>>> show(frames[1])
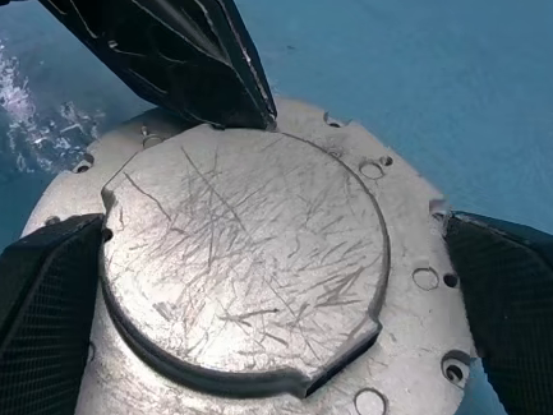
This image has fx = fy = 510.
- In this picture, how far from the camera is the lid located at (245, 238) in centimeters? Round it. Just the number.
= 10
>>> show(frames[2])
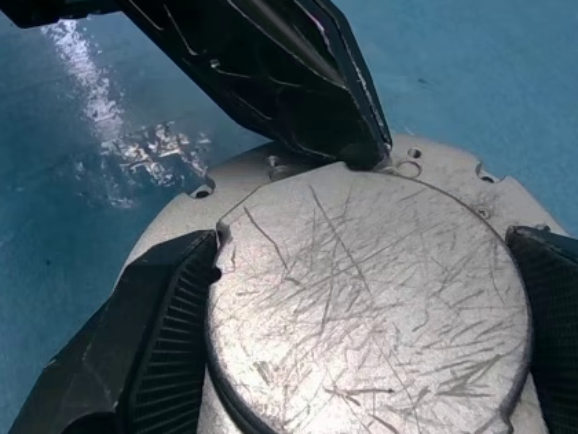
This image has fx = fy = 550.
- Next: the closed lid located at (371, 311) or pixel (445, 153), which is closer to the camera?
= closed lid located at (371, 311)
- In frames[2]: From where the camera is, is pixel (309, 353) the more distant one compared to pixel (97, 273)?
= No.
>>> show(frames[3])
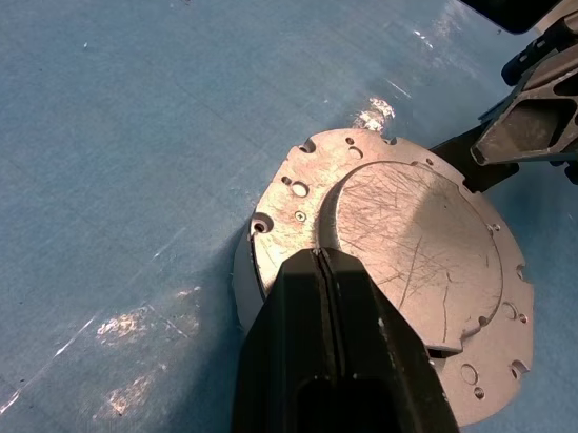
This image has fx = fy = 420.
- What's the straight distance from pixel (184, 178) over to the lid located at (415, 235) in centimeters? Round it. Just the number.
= 8
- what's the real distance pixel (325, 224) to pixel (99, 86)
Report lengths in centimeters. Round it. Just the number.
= 11
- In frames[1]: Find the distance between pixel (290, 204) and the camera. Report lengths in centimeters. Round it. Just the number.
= 10
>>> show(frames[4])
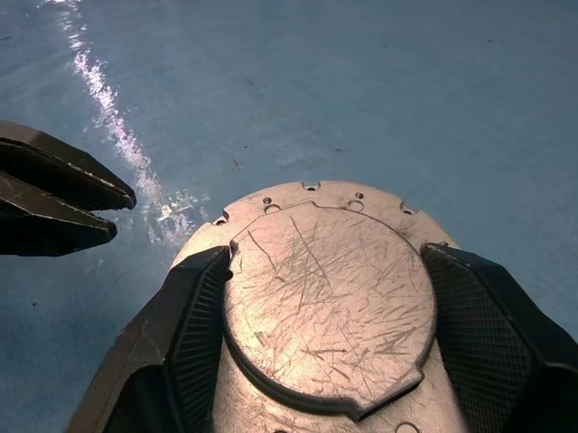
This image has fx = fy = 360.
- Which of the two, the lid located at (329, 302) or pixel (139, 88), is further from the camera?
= pixel (139, 88)
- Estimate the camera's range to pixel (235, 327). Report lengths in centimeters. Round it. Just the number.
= 9
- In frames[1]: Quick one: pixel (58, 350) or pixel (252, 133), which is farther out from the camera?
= pixel (252, 133)
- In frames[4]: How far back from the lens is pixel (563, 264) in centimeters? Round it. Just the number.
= 15
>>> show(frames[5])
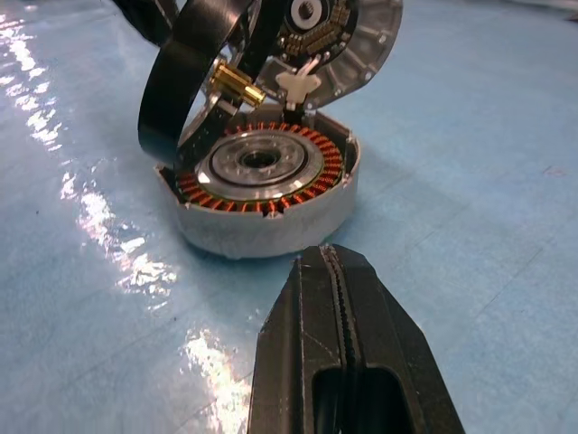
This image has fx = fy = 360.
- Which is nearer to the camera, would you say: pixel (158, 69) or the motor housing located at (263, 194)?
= pixel (158, 69)
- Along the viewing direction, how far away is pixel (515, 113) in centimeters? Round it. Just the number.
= 26
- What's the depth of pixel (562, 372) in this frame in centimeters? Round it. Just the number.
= 13
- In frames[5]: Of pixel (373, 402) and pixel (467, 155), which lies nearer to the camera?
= pixel (373, 402)
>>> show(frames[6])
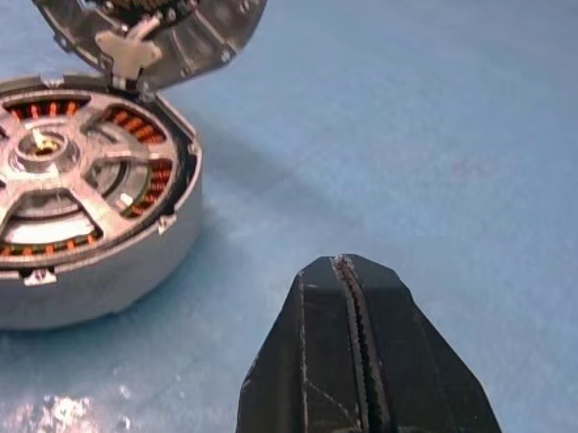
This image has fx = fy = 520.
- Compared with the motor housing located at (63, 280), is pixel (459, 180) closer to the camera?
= No.
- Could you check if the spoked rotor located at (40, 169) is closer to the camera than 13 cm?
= No.
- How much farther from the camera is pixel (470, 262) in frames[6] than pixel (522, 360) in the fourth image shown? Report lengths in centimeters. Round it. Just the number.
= 16
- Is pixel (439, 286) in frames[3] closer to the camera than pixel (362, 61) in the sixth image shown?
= Yes.
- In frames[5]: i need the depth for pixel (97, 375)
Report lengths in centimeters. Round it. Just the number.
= 13
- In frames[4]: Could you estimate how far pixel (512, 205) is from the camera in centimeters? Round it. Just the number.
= 18
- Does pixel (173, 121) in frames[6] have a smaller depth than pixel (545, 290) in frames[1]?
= No.
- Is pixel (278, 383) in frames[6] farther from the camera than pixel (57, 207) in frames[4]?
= No.
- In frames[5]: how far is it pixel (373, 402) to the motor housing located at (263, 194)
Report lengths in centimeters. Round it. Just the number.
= 11
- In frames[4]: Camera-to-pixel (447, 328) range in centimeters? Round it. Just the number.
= 9
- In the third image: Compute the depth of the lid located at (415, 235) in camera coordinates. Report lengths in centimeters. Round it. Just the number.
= 11
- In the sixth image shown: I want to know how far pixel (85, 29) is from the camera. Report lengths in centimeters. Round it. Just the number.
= 19
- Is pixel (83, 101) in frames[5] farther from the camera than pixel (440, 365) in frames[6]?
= Yes.
